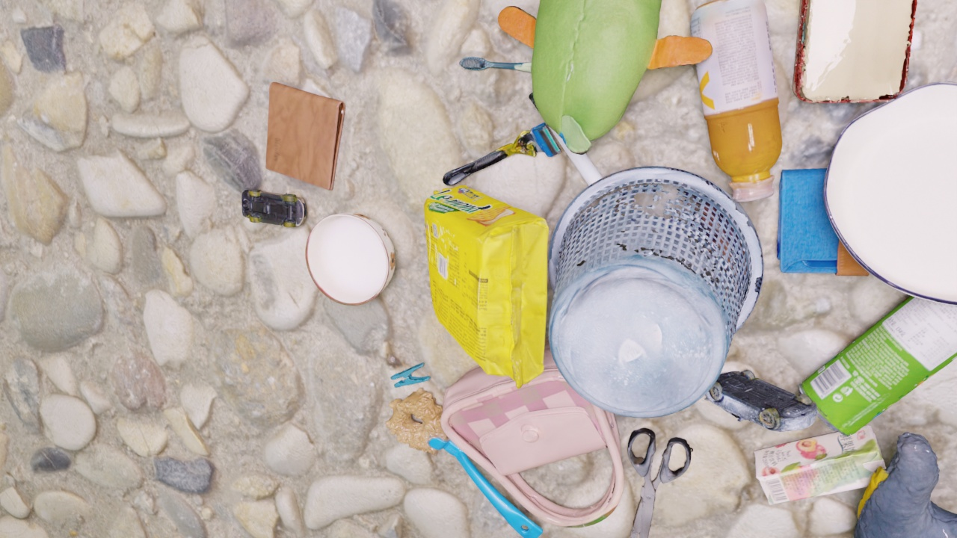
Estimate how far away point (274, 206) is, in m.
0.87
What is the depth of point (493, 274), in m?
0.69
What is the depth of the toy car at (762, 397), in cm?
70.5
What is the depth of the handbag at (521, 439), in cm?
82.3
